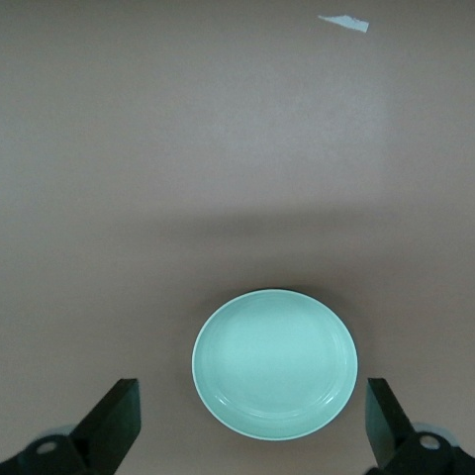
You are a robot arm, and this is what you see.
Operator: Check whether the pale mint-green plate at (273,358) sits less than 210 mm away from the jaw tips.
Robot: no
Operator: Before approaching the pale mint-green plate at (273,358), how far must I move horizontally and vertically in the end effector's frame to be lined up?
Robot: right 4 mm and down 111 mm
